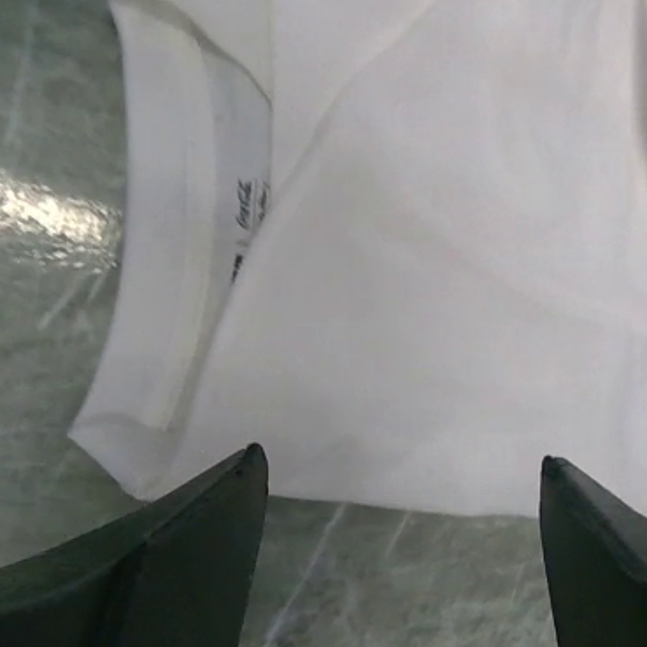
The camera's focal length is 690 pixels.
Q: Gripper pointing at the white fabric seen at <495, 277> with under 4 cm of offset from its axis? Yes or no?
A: No
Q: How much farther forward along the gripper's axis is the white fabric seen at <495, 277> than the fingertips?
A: Roughly 14.8 cm
